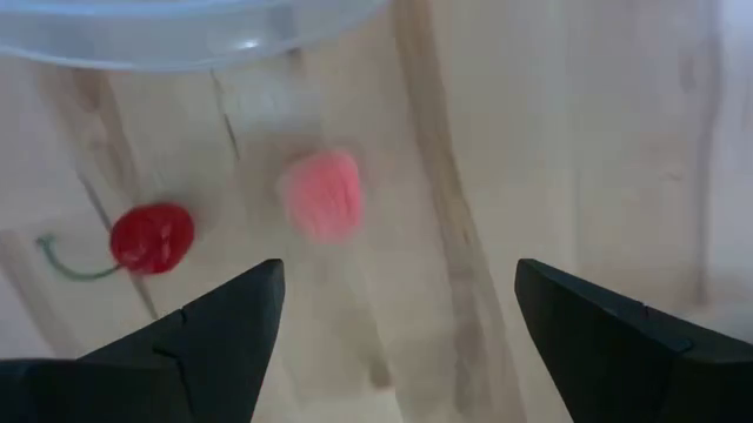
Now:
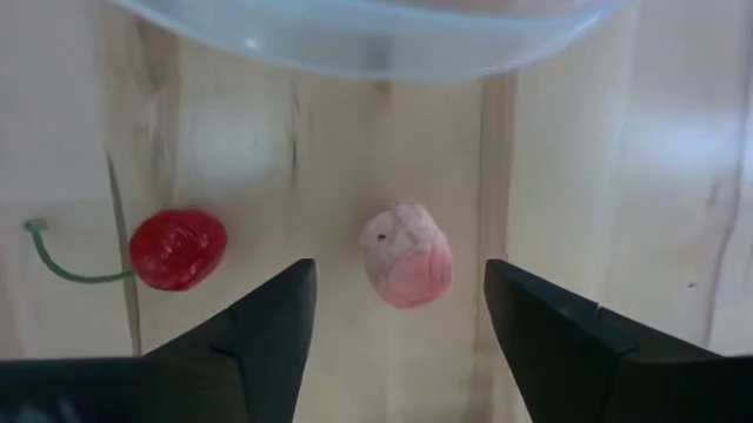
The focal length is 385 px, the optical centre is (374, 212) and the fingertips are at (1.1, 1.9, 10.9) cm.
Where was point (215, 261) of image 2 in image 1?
[187, 242]
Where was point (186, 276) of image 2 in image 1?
[164, 260]
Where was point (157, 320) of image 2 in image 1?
[163, 293]
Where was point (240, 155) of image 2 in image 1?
[185, 145]
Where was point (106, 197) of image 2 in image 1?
[90, 209]
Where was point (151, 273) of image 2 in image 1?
[134, 263]
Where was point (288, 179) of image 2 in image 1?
[232, 154]
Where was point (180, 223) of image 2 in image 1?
[146, 218]
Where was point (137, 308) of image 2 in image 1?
[144, 288]
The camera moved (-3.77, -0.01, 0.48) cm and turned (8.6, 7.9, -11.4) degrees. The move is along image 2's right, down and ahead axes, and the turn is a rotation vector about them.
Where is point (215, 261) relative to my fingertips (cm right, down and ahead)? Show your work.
Same point in image 1: (187, 242)
Lens distortion: small
Corrected for the turn = (187, 242) rotated by (-8.6, -7.9, 11.4) degrees = (104, 258)
Shift in x = 104 - 215 = -111 px
Pixels from centre = 104 - 374 = -270 px
Depth = (focal length * move right - pixels from centre * move ahead) / shift = (385 * (-3.77) - (-270) * 0.48) / (-111) = (-1451.45 - (-129.6)) / (-111) = -1321.85 / (-111) = 11.9 cm
Right of the camera = (x - centre x) * depth / focal length = (215 - 374) * 11.9 / 385 = -4.9 cm
Down from the camera = (y - centre y) * depth / focal length = (261 - 212) * 11.9 / 385 = 1.5 cm
Offset = (right, down, depth) - fingertips = (-4.9, 1.5, 11.9) - (1.1, 1.9, 10.9) = (-6.0, -0.4, 1.0) cm
Would the fingertips close on that exact spot? no
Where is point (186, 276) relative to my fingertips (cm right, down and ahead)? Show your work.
Same point in image 1: (164, 260)
Lens distortion: small
Corrected for the turn = (164, 260) rotated by (-8.6, -7.9, 11.4) degrees = (71, 273)
Shift in x = 71 - 186 = -115 px
Pixels from centre = 71 - 374 = -303 px
Depth = (focal length * move right - pixels from centre * move ahead) / shift = (385 * (-3.77) - (-303) * 0.48) / (-115) = (-1451.45 - (-145.44)) / (-115) = -1306.01 / (-115) = 11.4 cm
Right of the camera = (x - centre x) * depth / focal length = (186 - 374) * 11.4 / 385 = -5.6 cm
Down from the camera = (y - centre y) * depth / focal length = (276 - 212) * 11.4 / 385 = 1.9 cm
Offset = (right, down, depth) - fingertips = (-5.6, 1.9, 11.4) - (1.1, 1.9, 10.9) = (-6.7, 0.0, 0.5) cm
Would the fingertips close on that exact spot? no
